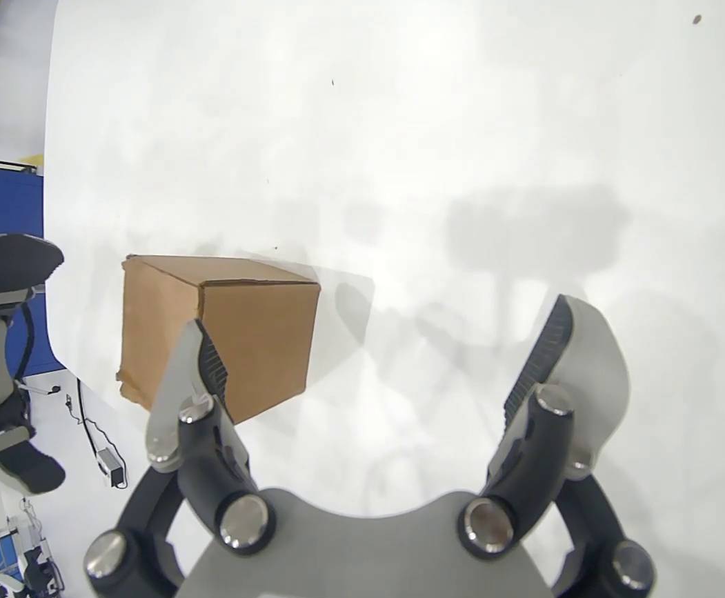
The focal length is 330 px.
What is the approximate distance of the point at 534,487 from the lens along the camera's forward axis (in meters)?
0.058

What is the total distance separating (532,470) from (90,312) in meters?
0.531

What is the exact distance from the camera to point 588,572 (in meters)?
0.060

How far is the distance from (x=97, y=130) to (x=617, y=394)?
0.548 meters

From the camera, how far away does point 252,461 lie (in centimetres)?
26.2

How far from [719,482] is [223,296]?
216mm

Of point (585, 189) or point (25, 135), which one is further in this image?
point (25, 135)

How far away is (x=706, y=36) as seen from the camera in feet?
0.357

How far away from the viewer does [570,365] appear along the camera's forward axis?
0.242 feet

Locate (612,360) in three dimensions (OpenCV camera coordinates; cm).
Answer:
(5.6, 1.4, 7.2)

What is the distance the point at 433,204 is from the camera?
0.170 m

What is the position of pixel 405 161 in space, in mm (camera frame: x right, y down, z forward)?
(26, -74, 176)

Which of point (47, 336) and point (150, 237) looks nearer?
point (150, 237)

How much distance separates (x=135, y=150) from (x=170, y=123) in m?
0.072

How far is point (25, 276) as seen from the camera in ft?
0.560

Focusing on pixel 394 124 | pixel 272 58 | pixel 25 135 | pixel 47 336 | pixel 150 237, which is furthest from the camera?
pixel 25 135

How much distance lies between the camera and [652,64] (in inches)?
4.70

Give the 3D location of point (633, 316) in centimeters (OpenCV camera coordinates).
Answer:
(11.0, 0.7, 12.9)

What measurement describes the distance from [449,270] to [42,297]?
131.4 centimetres

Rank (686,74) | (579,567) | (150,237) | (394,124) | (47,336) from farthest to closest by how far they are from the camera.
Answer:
1. (47,336)
2. (150,237)
3. (394,124)
4. (686,74)
5. (579,567)

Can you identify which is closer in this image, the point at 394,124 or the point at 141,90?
the point at 394,124

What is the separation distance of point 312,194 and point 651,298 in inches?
7.07

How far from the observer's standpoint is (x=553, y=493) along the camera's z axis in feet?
0.192
